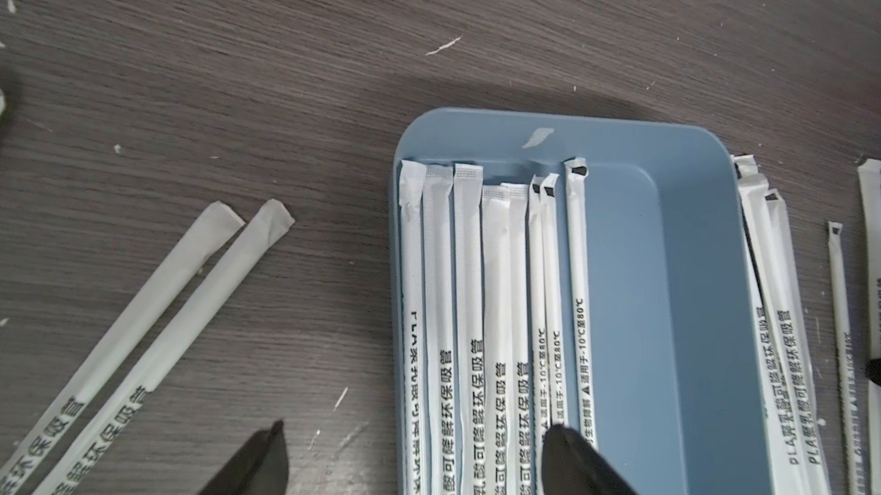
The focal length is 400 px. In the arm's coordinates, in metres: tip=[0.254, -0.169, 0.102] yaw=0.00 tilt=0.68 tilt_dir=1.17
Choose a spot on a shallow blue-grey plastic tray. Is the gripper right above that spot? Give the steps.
Shallow blue-grey plastic tray: at (681, 431)
Going straight down, the gripper lands at: (344, 380)
Error right in the picture ~ 0.191 m
Error up in the picture ~ -0.036 m
Picture right, in the arm's axes = (cos(yaw), sin(yaw)) = (cos(0.00), sin(0.00)) = (1.000, 0.000)
Picture up, in the arm's axes = (-sin(yaw), cos(yaw)) = (0.000, 1.000)
Move = error right * picture right + error up * picture up = 0.191 * (1.000, 0.000) + (-0.036) * (0.000, 1.000) = (0.191, -0.036) m
Goal = tip + move = (0.254, -0.169) + (0.191, -0.036) = (0.445, -0.205) m
Length of the move = sqrt(0.191**2 + (-0.036)**2) = 0.194 m
Lined up (within 0.02 m)? 0.194 >= 0.02, so no
